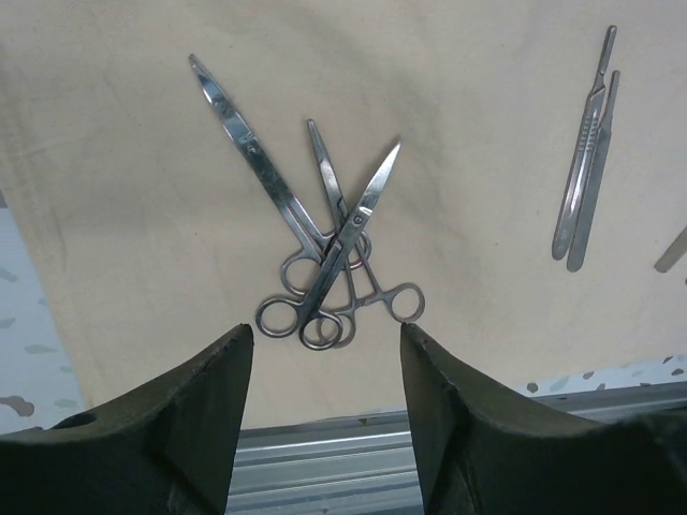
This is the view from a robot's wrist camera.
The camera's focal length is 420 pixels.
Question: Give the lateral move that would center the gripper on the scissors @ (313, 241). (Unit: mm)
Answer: Left: 12 millimeters

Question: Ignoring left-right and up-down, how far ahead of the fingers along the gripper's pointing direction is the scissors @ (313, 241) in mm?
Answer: Approx. 85 millimeters

